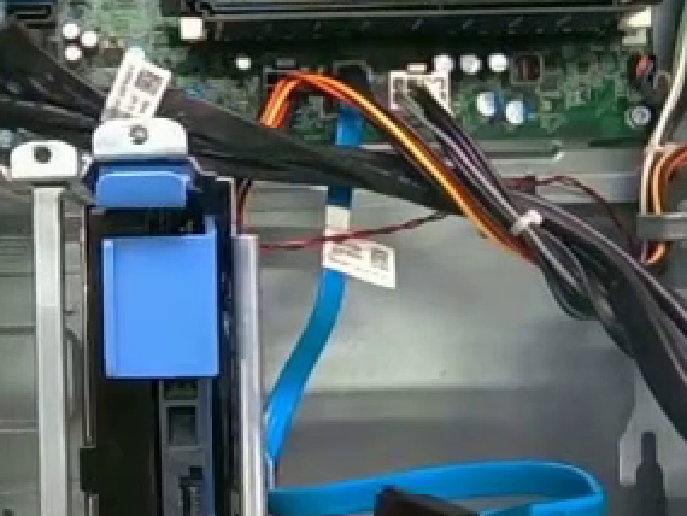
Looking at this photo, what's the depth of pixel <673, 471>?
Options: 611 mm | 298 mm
298 mm
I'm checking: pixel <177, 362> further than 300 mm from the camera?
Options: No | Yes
No
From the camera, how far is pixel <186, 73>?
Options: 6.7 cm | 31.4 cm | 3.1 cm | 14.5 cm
31.4 cm
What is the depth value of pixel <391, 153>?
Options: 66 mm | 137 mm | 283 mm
283 mm
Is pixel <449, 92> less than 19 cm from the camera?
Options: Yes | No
No
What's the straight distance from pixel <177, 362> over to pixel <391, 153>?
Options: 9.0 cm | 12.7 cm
12.7 cm
